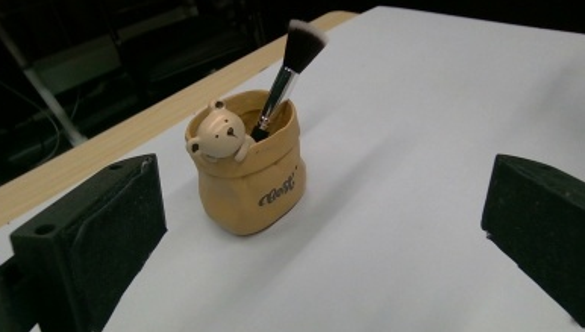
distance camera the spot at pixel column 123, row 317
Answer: It's roughly 21.5 centimetres from the lens.
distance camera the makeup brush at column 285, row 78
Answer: It's roughly 22.4 centimetres from the lens.
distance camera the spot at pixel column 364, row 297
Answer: It's roughly 20.4 centimetres from the lens.
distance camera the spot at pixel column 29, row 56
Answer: It's roughly 129.0 centimetres from the lens.
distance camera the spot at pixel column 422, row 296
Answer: It's roughly 19.9 centimetres from the lens.
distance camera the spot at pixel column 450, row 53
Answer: It's roughly 41.6 centimetres from the lens.
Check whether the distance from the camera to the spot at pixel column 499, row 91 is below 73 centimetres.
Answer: Yes.
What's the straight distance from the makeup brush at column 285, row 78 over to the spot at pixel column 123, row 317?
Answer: About 19.0 centimetres.
